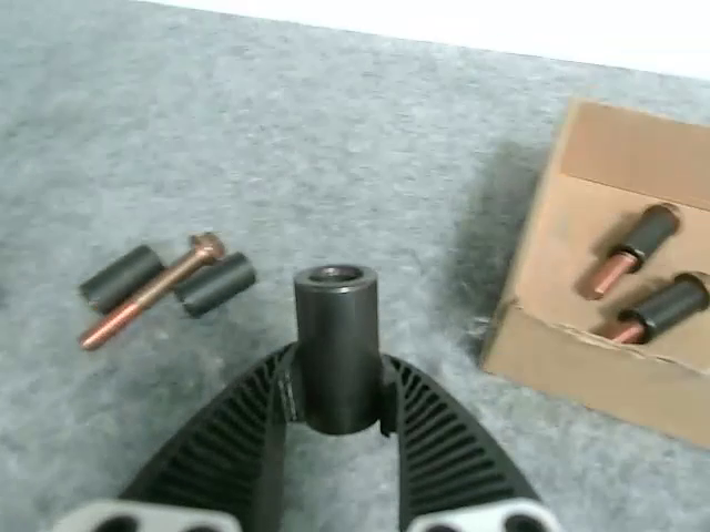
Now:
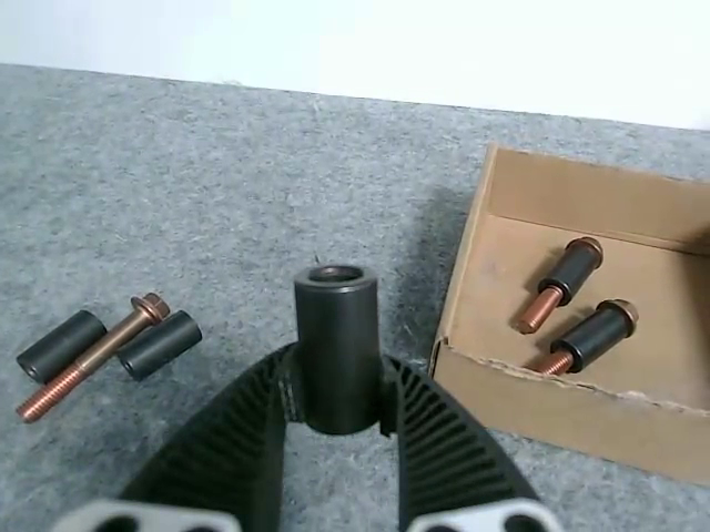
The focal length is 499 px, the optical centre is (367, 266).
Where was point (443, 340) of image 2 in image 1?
[512, 300]
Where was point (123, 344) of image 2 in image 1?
[180, 281]
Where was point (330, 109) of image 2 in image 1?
[393, 52]
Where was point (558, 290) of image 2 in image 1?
[630, 257]
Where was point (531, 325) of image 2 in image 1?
[598, 291]
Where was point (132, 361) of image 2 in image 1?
[188, 300]
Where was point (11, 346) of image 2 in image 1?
[74, 274]
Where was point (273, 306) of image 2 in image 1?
[329, 253]
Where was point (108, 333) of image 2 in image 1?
[165, 269]
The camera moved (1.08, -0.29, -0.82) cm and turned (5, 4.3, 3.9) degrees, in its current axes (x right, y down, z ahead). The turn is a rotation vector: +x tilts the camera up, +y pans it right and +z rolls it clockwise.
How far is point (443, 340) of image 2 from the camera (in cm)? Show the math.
Match in image 1: (512, 300)
Lens distortion: small
Without the rotation = (512, 300) rotated by (-5, -4.3, -3.9) degrees = (477, 334)
Parallax in x = 477 - 443 = 34 px
Pixels from centre = 477 - 367 = 110 px
Depth = (focal length × move right - pixels from centre × move ahead) / parallax = (499 × 1.08 - 110 × (-0.82)) / 34 = (538.92 - (-90.2)) / 34 = 629.12 / 34 = 18.5 cm
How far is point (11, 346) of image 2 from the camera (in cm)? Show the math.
Match in image 1: (74, 274)
Lens distortion: small
Without the rotation = (74, 274) rotated by (-5, -4.3, -3.9) degrees = (22, 342)
Parallax in x = 22 - 11 = 11 px
Pixels from centre = 22 - 367 = -345 px
Depth = (focal length × move right - pixels from centre × move ahead) / parallax = (499 × 1.08 - (-345) × (-0.82)) / 11 = (538.92 - 282.9) / 11 = 256.02 / 11 = 23.3 cm
